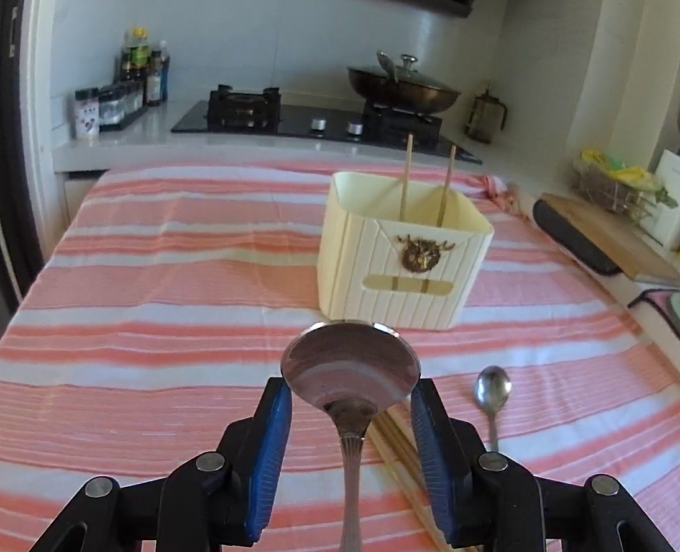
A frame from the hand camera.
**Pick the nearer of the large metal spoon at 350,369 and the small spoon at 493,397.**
It's the large metal spoon.

